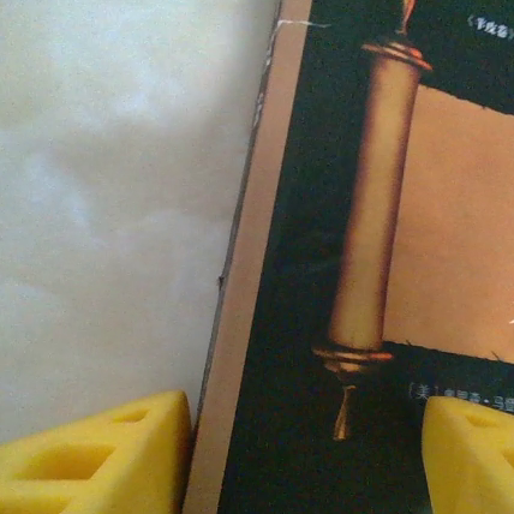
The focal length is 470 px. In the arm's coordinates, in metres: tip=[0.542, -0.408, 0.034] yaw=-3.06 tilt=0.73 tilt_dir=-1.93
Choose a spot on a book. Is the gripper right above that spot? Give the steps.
Book: at (468, 256)
Where the gripper would land: (308, 418)
Error right in the picture ≈ 0.033 m
Error up in the picture ≈ 0.033 m
Picture right, in the arm's axes = (cos(yaw), sin(yaw)) = (cos(-3.06), sin(-3.06)) = (-0.997, -0.082)
Picture up, in the arm's axes = (-sin(yaw), cos(yaw)) = (0.082, -0.997)
Move = error right · picture right + error up · picture up = 0.033 · (-0.997, -0.082) + 0.033 · (0.082, -0.997) = (-0.030, -0.036) m
Goal = tip + move = (0.542, -0.408) + (-0.030, -0.036) = (0.512, -0.444) m
Length of the move = √((-0.030)² + (-0.036)²) = 0.047 m
Lined up (within 0.02 m)? 0.047 ≥ 0.02, so no
